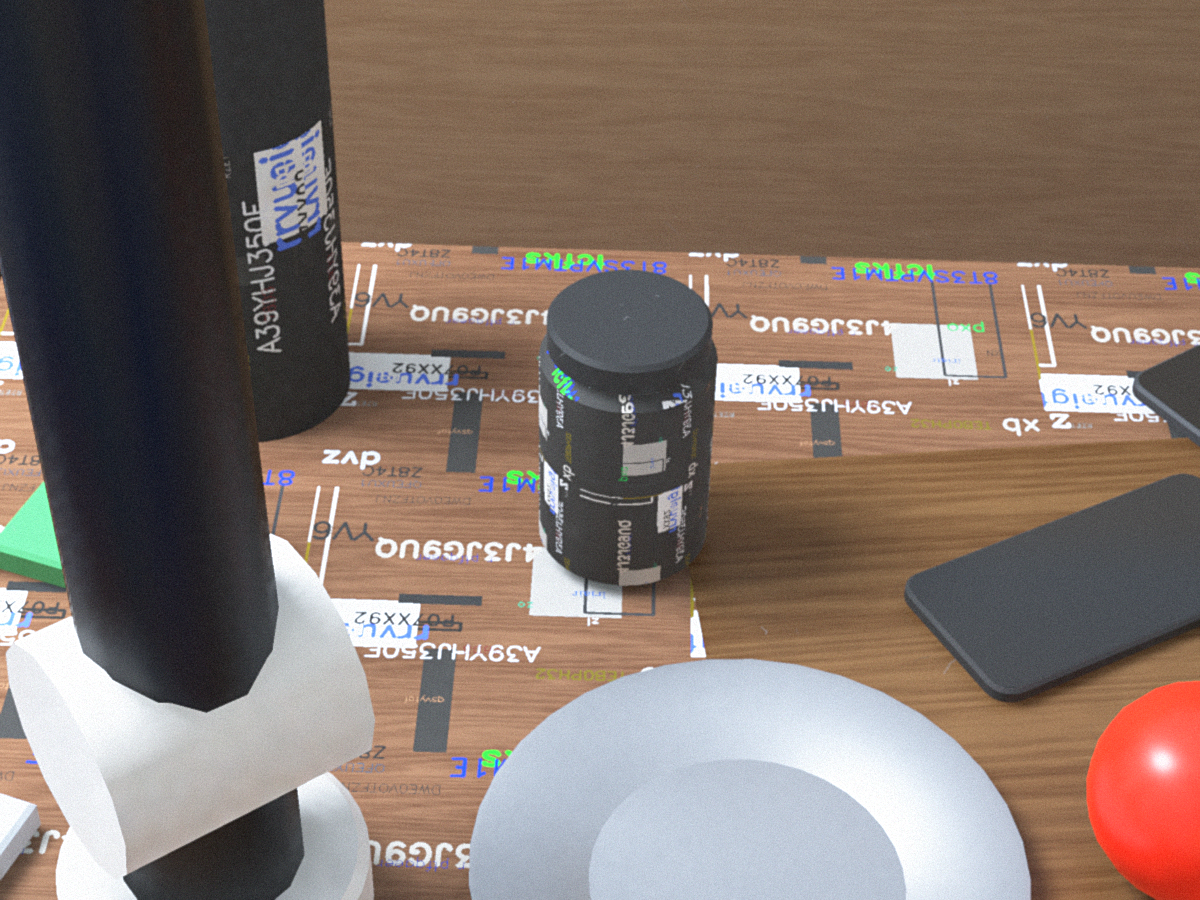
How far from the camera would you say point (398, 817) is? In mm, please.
864 millimetres.
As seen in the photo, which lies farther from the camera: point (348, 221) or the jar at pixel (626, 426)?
Point (348, 221).
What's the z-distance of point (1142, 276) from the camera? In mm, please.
1134 millimetres.
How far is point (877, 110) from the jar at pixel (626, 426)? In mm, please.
549 millimetres.
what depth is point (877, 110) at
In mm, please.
1381 millimetres.
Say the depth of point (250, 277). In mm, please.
966 millimetres.
